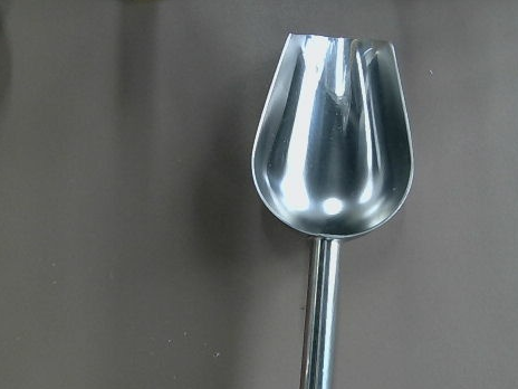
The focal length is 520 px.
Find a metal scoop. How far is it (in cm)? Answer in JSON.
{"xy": [332, 157], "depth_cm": 32.6}
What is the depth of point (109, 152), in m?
0.356
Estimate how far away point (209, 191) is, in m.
0.352
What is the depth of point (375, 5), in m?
0.361
